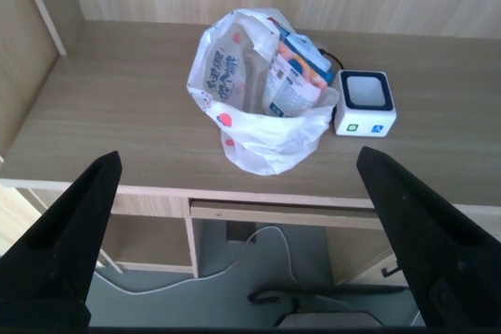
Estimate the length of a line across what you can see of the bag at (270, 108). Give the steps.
True size ≈ 27.3 cm
Edge pixels: (212, 26), (305, 157)
Apparent size = sqrt((305 - 212)^2 + (157 - 26)^2) = 161 px
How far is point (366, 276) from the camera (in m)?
0.903
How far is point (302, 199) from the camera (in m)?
0.498
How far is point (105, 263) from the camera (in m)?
1.105
